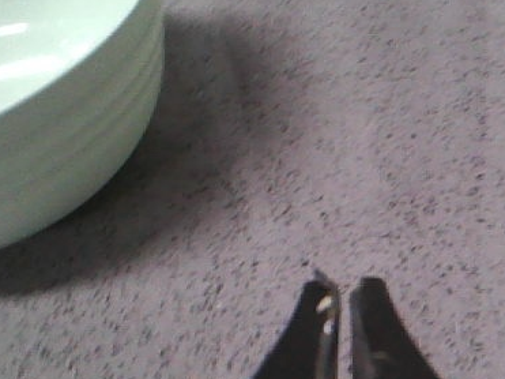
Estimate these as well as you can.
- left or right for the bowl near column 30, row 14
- left
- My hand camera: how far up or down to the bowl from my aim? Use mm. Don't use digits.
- up: ten millimetres
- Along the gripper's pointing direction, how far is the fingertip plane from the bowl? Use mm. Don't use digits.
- two hundred sixty-two millimetres
